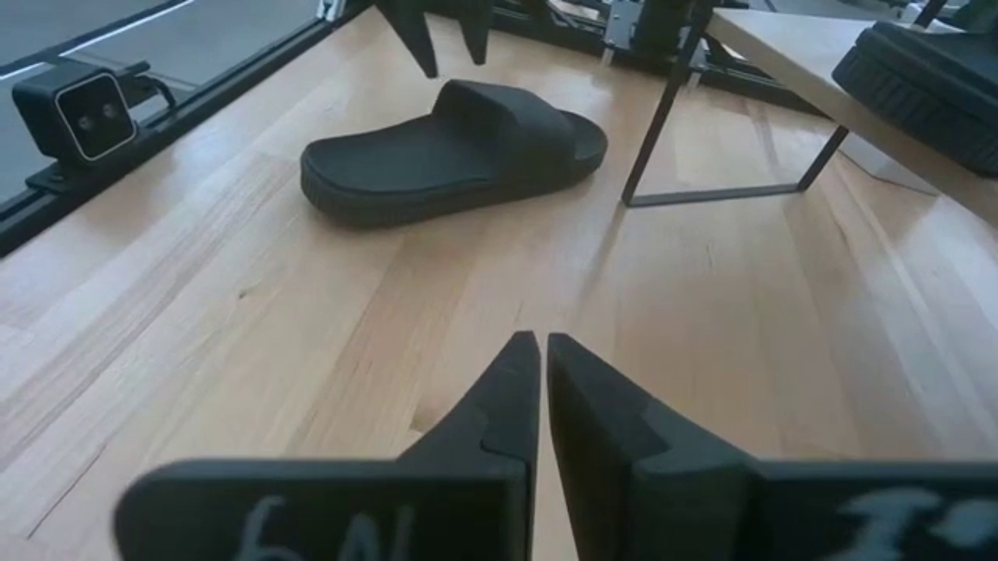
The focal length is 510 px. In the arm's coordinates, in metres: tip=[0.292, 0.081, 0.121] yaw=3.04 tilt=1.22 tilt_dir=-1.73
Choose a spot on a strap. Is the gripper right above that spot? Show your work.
Strap: pixel (499, 108)
Where the gripper would land: below the picture
Error right in the picture ~ -0.002 m
Error up in the picture ~ 0.262 m
Picture right, in the arm's axes = (cos(yaw), sin(yaw)) = (cos(3.04), sin(3.04)) = (-0.995, 0.101)
Picture up, in the arm's axes = (-sin(yaw), cos(yaw)) = (-0.101, -0.995)
Move = error right * picture right + error up * picture up = -0.002 * (-0.995, 0.101) + 0.262 * (-0.101, -0.995) = (-0.024, -0.261) m
New position = tip + move = (0.292, 0.081) + (-0.024, -0.261) = (0.268, -0.180) m
Distance to move = sqrt((-0.024)**2 + (-0.261)**2) = 0.262 m
Lined up (within 0.02 m)? 0.262 >= 0.02, so no
